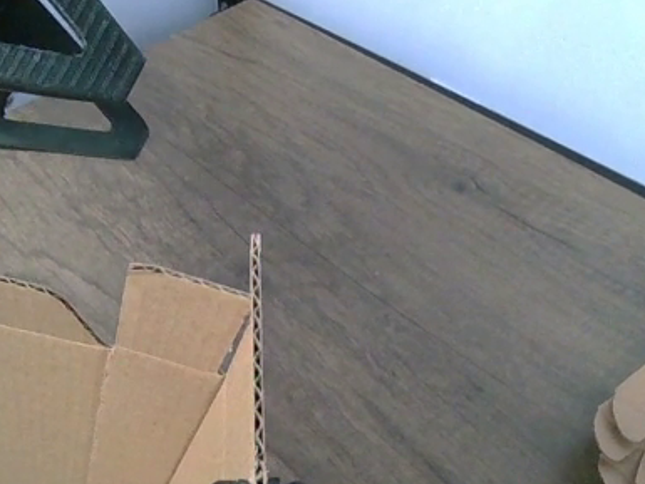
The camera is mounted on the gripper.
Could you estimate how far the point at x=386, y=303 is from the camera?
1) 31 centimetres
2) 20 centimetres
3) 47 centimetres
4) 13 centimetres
3) 47 centimetres
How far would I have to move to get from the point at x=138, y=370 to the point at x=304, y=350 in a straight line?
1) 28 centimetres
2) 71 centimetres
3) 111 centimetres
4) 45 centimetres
1) 28 centimetres
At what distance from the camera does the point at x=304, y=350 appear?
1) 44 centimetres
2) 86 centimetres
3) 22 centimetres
1) 44 centimetres
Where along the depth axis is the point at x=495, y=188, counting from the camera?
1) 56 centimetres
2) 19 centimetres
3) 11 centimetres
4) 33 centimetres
1) 56 centimetres
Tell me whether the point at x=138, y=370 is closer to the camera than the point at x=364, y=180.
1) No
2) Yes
2) Yes
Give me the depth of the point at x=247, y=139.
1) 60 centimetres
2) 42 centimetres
1) 60 centimetres
